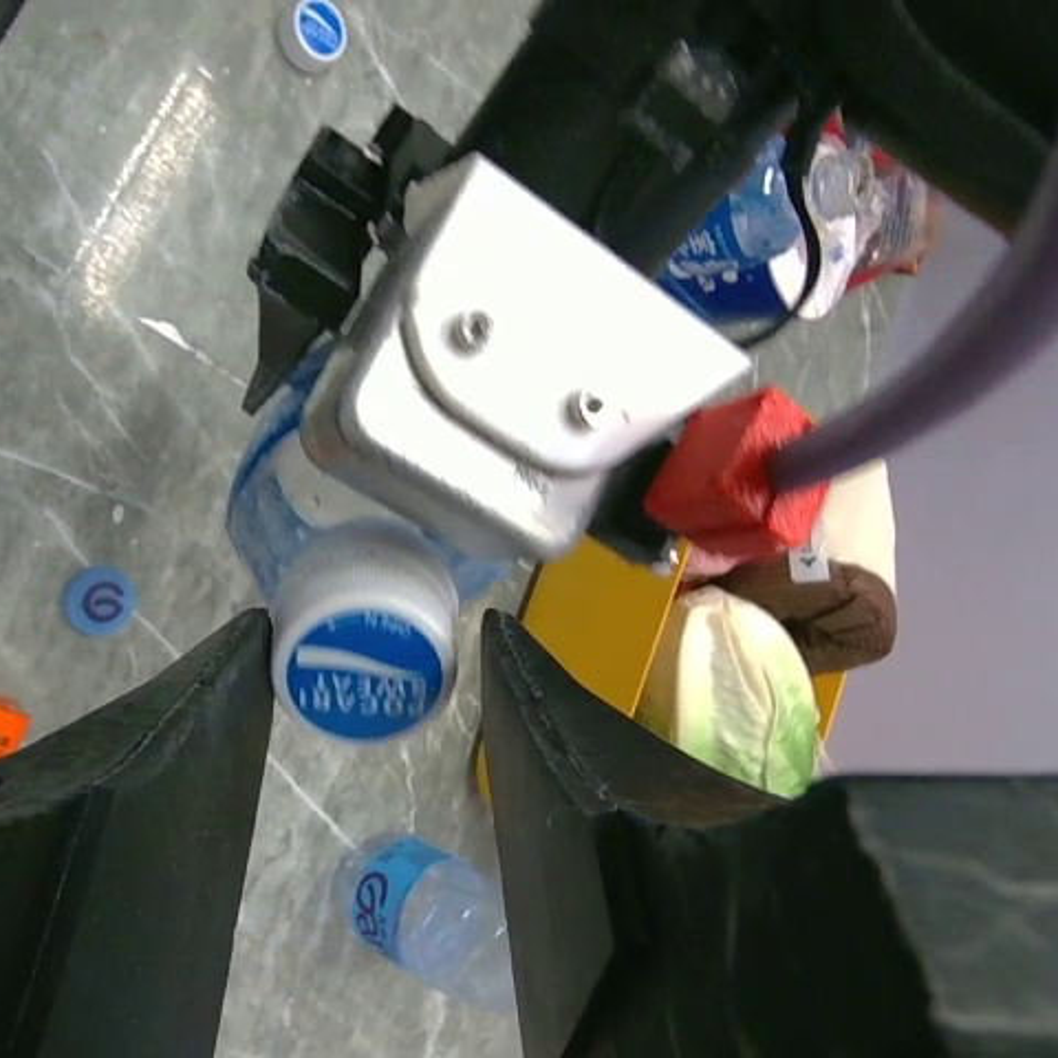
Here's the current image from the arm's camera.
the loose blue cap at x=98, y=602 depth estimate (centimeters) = 40
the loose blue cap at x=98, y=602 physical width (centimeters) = 3
